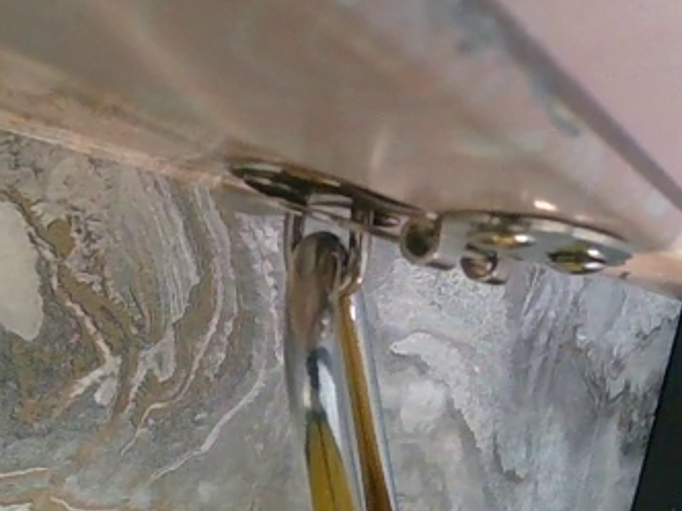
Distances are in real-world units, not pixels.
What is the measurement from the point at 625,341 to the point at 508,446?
13.1 cm

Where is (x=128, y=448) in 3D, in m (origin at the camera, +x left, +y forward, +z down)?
(0.035, 0.132, 0.032)

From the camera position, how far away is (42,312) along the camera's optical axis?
0.375 ft

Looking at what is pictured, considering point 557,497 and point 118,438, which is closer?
point 118,438

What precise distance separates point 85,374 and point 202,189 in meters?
0.035

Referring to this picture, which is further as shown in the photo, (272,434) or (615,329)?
(615,329)

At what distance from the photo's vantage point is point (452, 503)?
24.8 cm

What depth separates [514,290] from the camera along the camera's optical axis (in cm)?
25.8

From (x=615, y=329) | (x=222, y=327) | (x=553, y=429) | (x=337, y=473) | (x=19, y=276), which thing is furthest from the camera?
(x=615, y=329)

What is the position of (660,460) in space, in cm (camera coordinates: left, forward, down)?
(-17.8, 44.0, 11.4)

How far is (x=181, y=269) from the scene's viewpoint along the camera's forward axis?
136mm

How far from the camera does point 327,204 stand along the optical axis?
0.072 meters

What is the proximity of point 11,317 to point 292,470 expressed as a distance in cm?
8.1

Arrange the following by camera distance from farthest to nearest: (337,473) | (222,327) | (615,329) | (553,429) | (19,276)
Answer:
1. (615,329)
2. (553,429)
3. (222,327)
4. (19,276)
5. (337,473)

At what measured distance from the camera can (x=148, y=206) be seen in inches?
5.02

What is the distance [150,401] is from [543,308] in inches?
7.13

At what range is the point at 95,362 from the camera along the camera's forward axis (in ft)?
0.406

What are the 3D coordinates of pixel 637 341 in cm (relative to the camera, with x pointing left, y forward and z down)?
(-14.9, 39.9, 4.3)

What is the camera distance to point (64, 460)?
0.400ft

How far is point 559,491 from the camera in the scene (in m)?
0.340

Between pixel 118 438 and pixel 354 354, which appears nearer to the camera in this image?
pixel 354 354

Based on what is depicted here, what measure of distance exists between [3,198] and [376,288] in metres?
0.099

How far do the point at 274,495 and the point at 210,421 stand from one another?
0.030 meters
